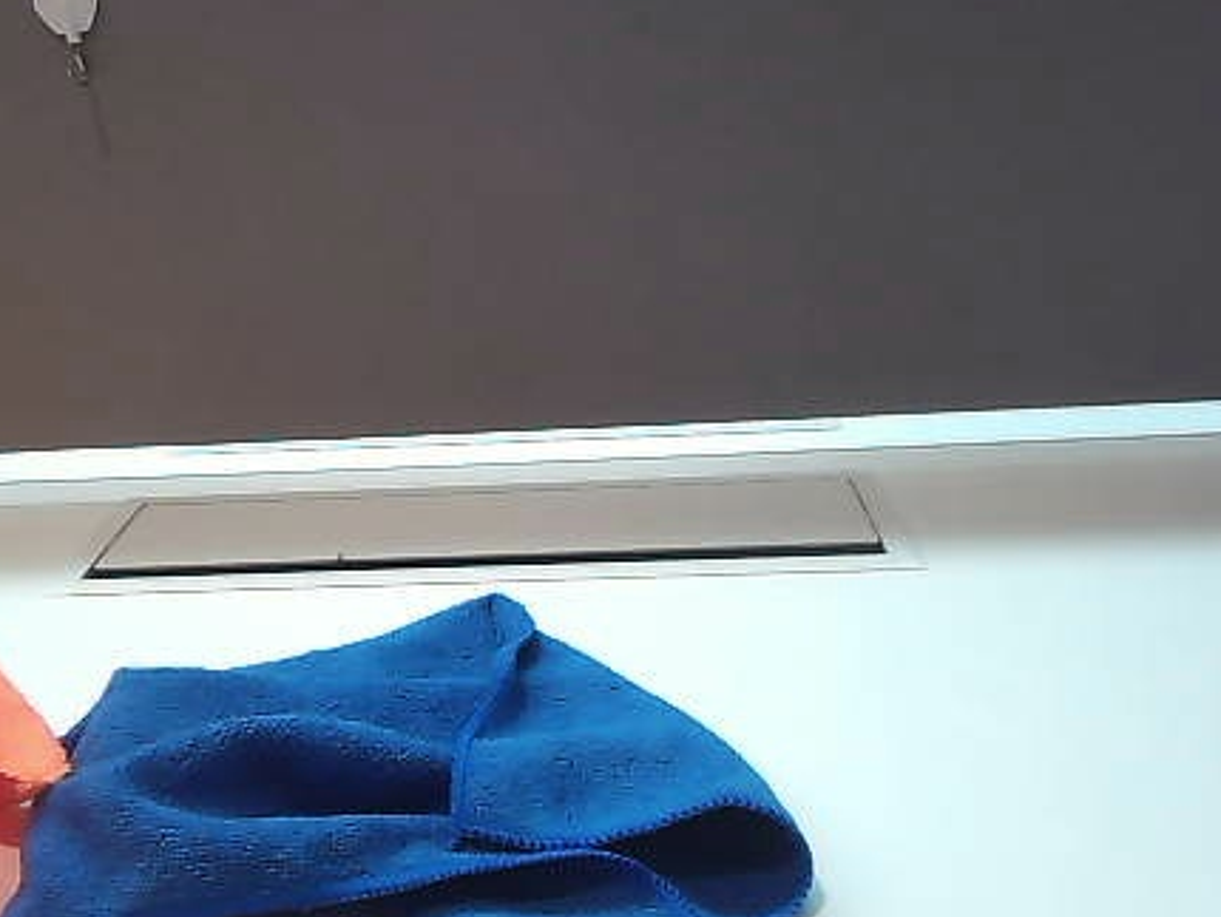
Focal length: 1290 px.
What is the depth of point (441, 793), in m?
0.38
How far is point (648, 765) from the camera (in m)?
0.40
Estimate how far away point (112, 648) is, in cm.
54.1
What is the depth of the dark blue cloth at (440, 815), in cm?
36.4
